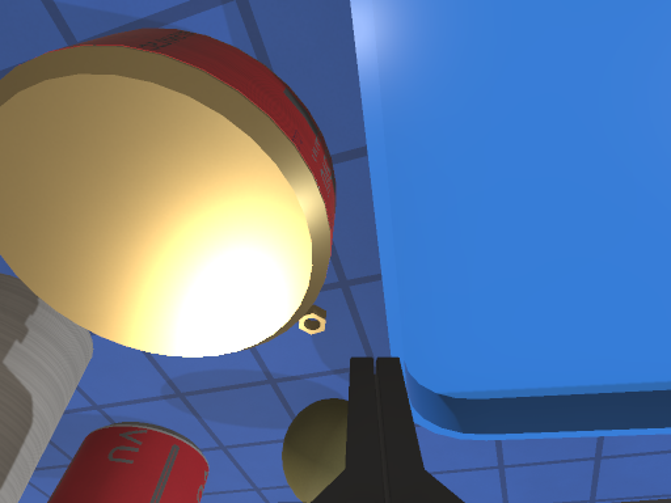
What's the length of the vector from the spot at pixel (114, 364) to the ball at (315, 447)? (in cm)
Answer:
I get 9.6 cm.
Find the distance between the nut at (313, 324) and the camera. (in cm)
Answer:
Its depth is about 15.4 cm.
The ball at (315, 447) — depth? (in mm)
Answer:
The depth is 152 mm.
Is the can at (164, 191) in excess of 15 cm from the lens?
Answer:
No.
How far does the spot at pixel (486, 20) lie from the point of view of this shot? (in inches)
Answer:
Somewhere near 3.7 in.
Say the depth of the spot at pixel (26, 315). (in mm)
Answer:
Maybe 142 mm.
